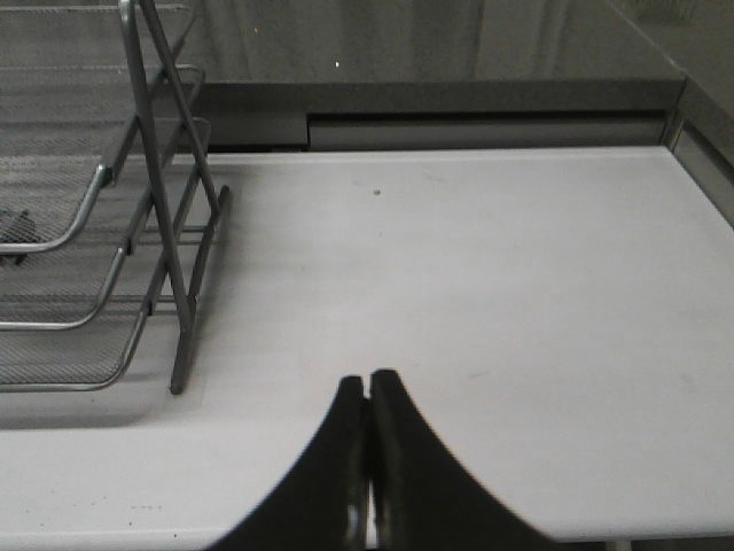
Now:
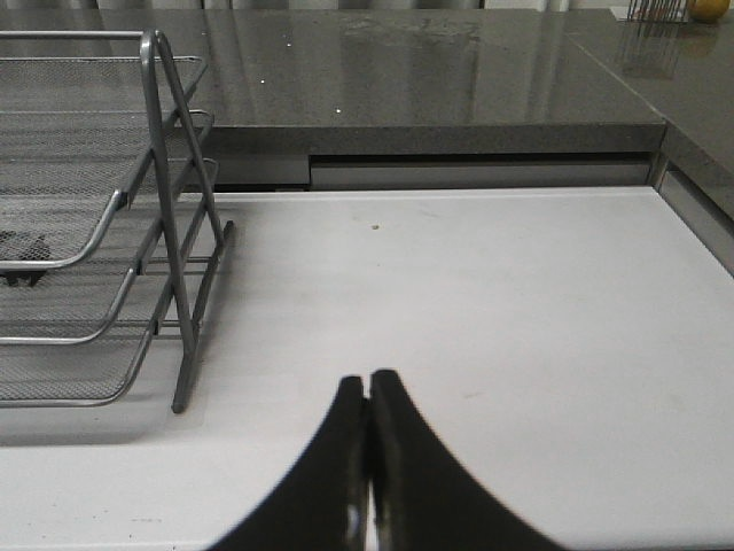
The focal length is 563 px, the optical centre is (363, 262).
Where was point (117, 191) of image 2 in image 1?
[101, 166]
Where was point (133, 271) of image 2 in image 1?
[123, 251]
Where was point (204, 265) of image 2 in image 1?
[200, 235]
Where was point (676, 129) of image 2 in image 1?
[695, 85]
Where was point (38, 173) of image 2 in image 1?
[17, 143]
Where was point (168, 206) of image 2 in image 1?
[157, 178]
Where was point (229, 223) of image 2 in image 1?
[225, 188]
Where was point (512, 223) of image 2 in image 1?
[519, 186]
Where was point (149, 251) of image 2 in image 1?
[140, 228]
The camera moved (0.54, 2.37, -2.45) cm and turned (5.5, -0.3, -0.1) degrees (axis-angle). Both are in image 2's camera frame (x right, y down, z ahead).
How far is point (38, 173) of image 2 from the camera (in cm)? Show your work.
Match in image 1: (17, 143)
Lens distortion: small
Without the rotation = (17, 143) rotated by (-5.5, 0.3, 0.1) degrees = (27, 198)
Disparity in y = 198 - 173 = 25 px
Pixels from centre = 198 - 262 = -64 px
Depth = (focal length × move down - pixels from centre × move ahead) / disparity = (563 × 2.37 - (-64) × (-2.45)) / 25 = (1334.31 - 156.8) / 25 = 1177.51 / 25 = 47.1 cm
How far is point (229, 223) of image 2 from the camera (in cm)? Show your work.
Match in image 1: (225, 188)
Lens distortion: small
Without the rotation = (225, 188) rotated by (-5.5, 0.3, 0.1) degrees = (229, 242)
Disparity in y = 242 - 223 = 19 px
Pixels from centre = 242 - 262 = -20 px
Depth = (focal length × move down - pixels from centre × move ahead) / disparity = (563 × 2.37 - (-20) × (-2.45)) / 19 = (1334.31 - 49) / 19 = 1285.31 / 19 = 67.6 cm
